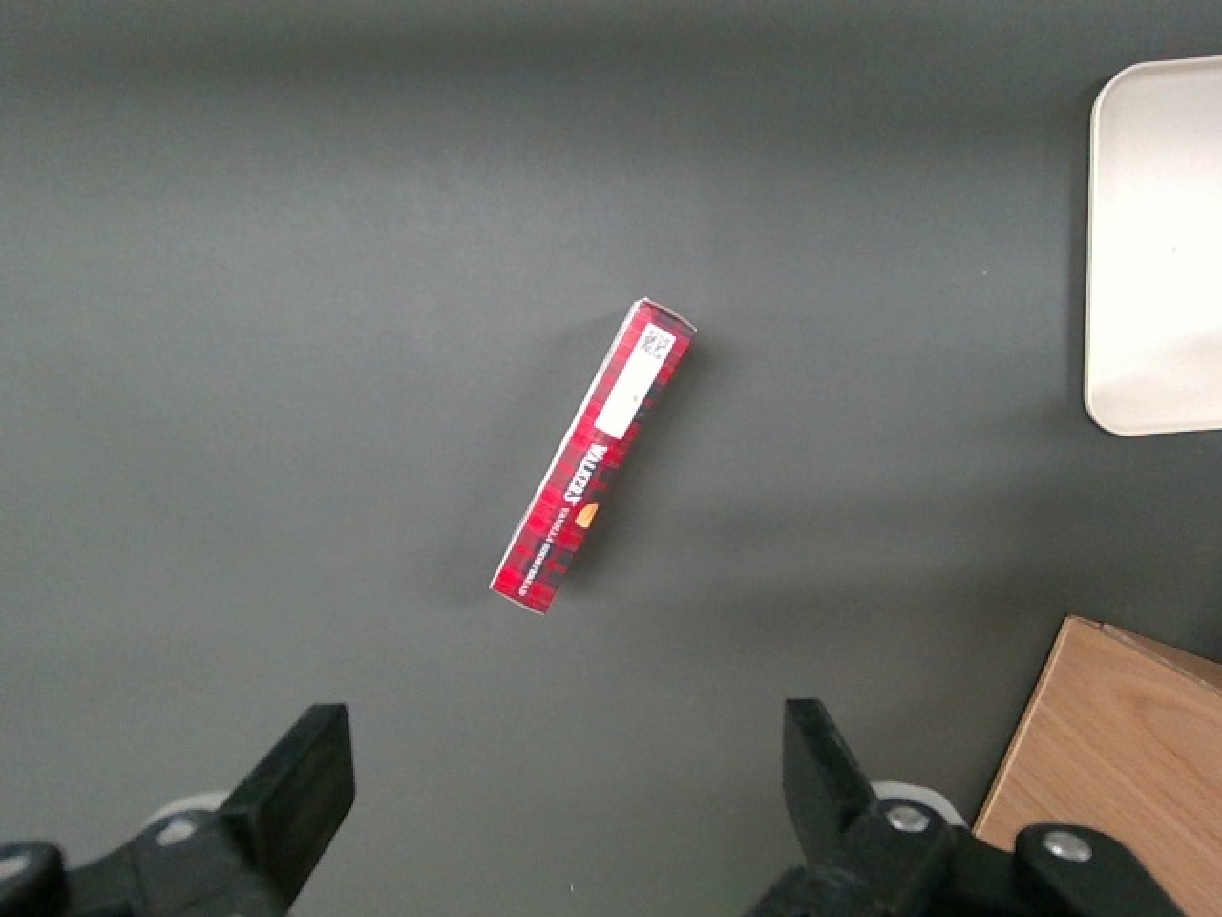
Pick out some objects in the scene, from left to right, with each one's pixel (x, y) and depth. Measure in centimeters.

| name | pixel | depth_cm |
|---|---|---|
| red plaid cookie box | [652, 341] | 45.7 |
| wooden box | [1119, 734] | 50.9 |
| white plastic tray | [1154, 352] | 55.3 |

